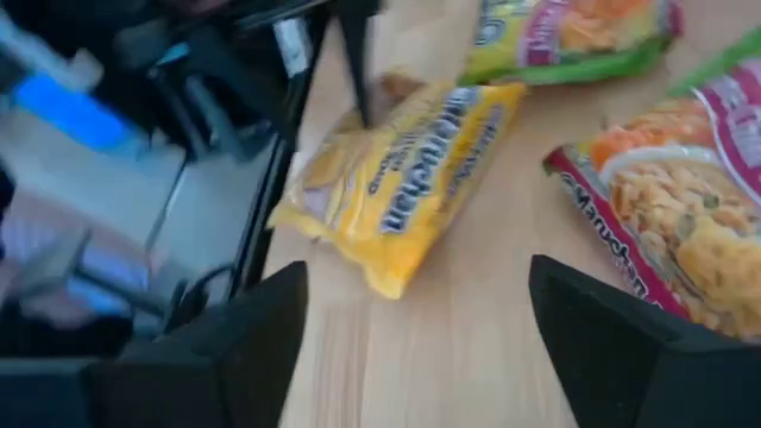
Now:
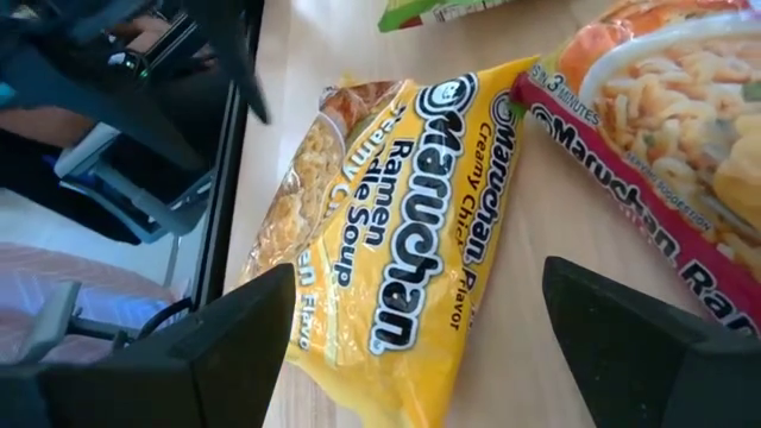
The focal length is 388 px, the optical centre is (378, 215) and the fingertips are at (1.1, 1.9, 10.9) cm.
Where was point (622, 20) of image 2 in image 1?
[639, 132]
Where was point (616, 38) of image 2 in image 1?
[633, 143]
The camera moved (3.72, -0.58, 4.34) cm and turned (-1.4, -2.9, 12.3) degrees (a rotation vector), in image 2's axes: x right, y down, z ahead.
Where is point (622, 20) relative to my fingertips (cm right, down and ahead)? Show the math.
In image 1: (639, 132)
Lens distortion: small
With the camera's turn undone = (639, 132) rotated by (1.4, 2.9, -12.3) degrees = (644, 61)
Disparity in y = 61 - 20 = 41 px
Pixels from centre = 61 - 215 = -154 px
Depth = (focal length * move down - pixels from centre * move ahead) / disparity = (388 * (-0.58) - (-154) * 4.34) / 41 = (-225.04 - (-668.36)) / 41 = 443.32 / 41 = 10.8 cm
Right of the camera = (x - centre x) * depth / focal length = (622 - 378) * 10.8 / 388 = 6.8 cm
Down from the camera = (y - centre y) * depth / focal length = (20 - 215) * 10.8 / 388 = -5.4 cm
Offset = (right, down, depth) - fingertips = (6.8, -5.4, 10.8) - (1.1, 1.9, 10.9) = (5.7, -7.3, -0.1) cm
If I closed now, would that point be between the fingertips? no
